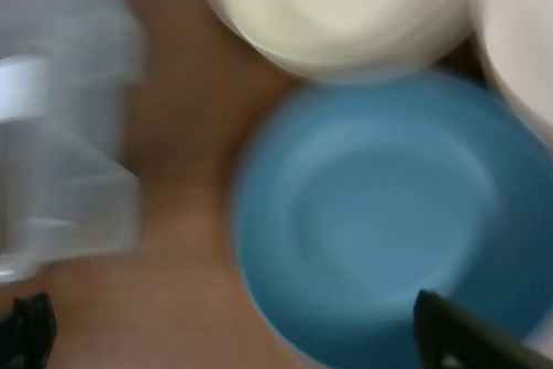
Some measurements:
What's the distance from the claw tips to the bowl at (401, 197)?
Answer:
22.1 centimeters
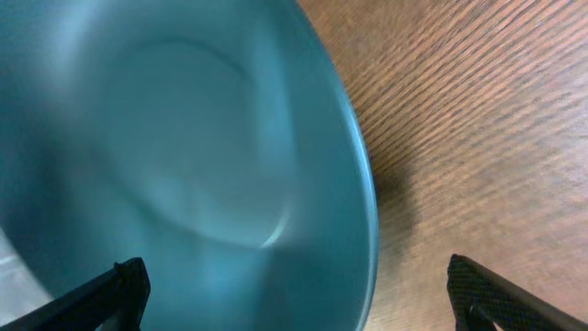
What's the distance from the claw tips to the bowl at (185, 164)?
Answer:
8.7 centimeters
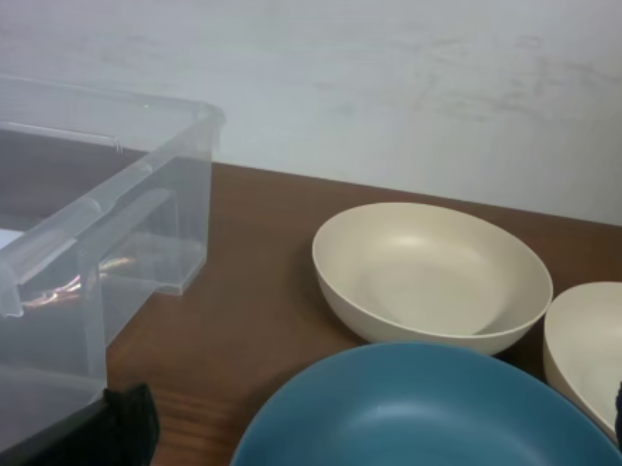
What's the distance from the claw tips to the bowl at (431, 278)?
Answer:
35.0 centimeters
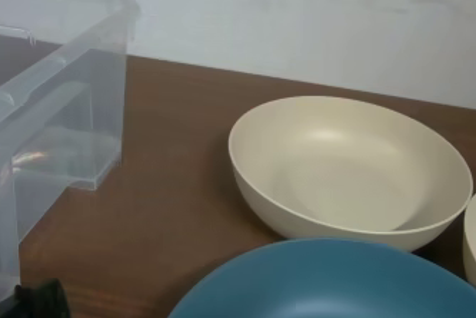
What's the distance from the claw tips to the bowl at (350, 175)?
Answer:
34.7 centimeters
